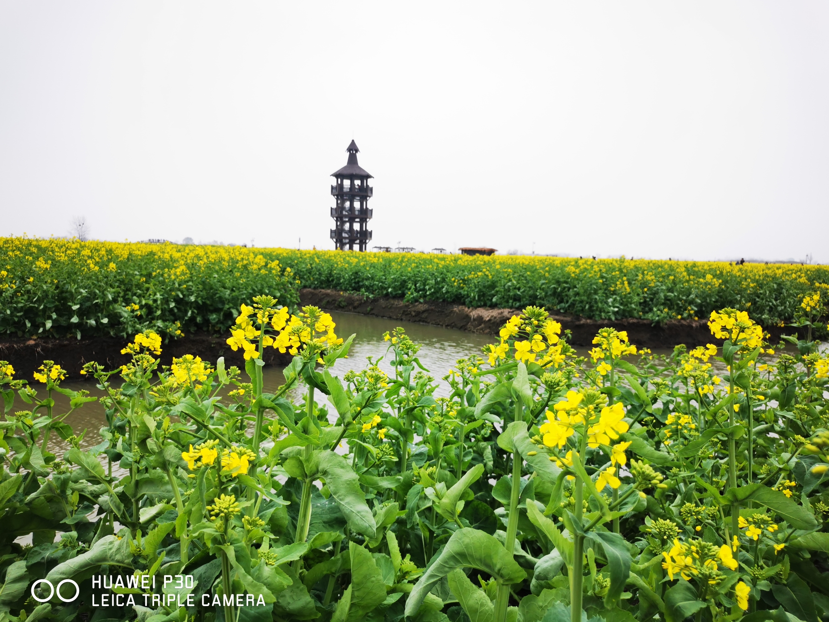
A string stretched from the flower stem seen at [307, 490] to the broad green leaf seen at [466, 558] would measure 25.0 cm.
